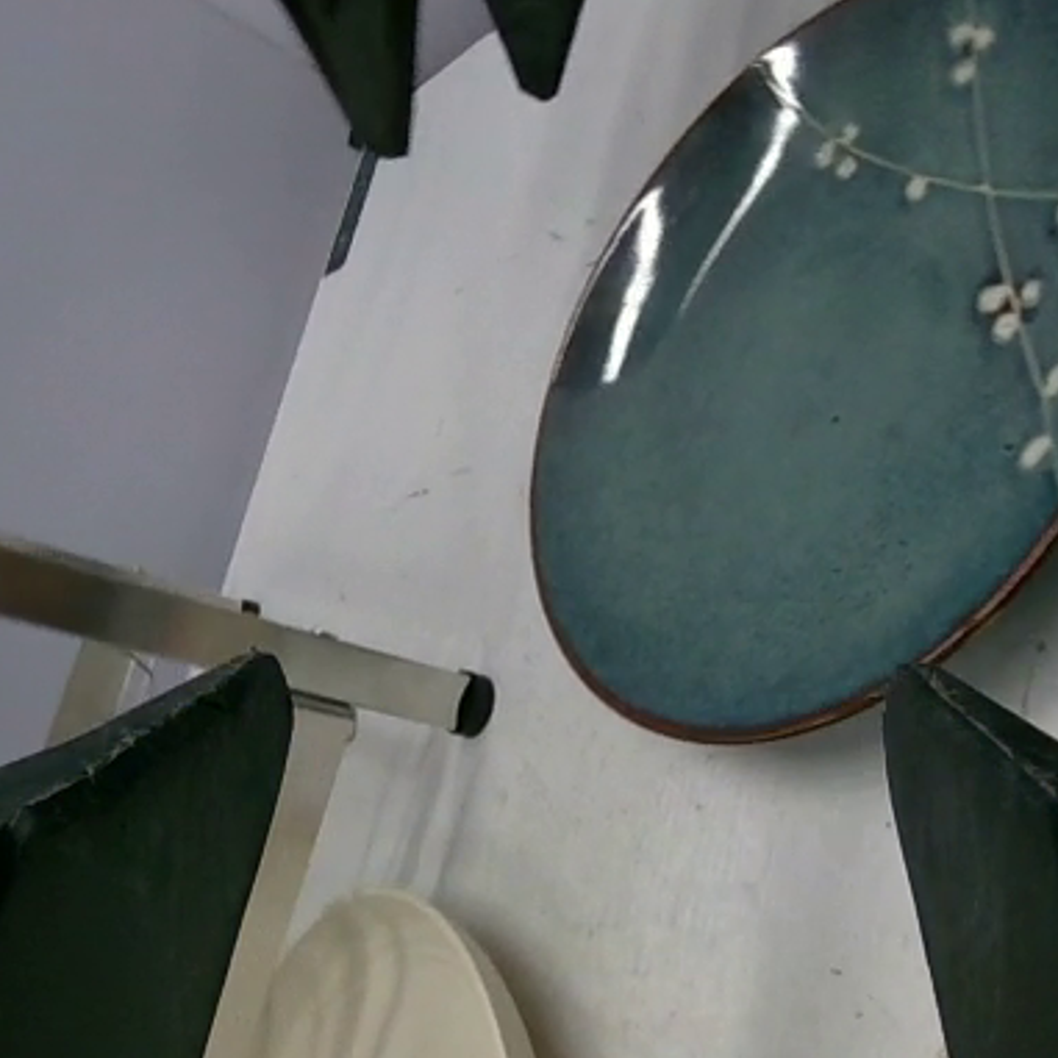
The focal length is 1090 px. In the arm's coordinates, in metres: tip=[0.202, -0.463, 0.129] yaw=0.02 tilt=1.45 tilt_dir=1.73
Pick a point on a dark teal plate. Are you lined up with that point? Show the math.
Dark teal plate: pixel (853, 370)
Going straight down, the gripper lands at: (1035, 839)
Gap right in the picture ≈ -0.022 m
Gap up in the picture ≈ 0.124 m
Picture right, in the arm's axes = (cos(yaw), sin(yaw)) = (cos(0.02), sin(0.02)) = (1.000, 0.020)
Picture up, in the arm's axes = (-sin(yaw), cos(yaw)) = (-0.020, 1.000)
Move = gap right × picture right + gap up × picture up = -0.022 × (1.000, 0.020) + 0.124 × (-0.020, 1.000) = (-0.024, 0.124) m
New position = tip + move = (0.202, -0.463) + (-0.024, 0.124) = (0.178, -0.339) m
Distance to move = √((-0.024)² + 0.124²) = 0.126 m
Lined up (within 0.02 m)? 0.126 ≥ 0.02, so no
